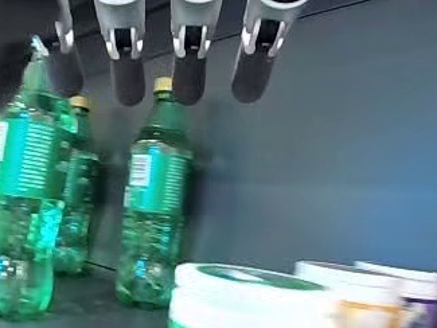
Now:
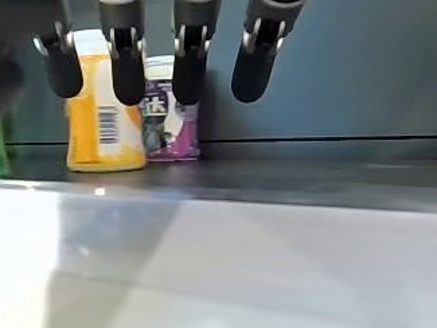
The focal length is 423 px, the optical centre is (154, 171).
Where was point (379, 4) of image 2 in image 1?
out of view
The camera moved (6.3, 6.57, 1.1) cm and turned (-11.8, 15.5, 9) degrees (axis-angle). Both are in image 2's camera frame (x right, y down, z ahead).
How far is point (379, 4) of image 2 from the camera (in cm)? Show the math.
Same point in image 1: out of view, so can't triangulate
Depth by eye ≈ 32.0 cm
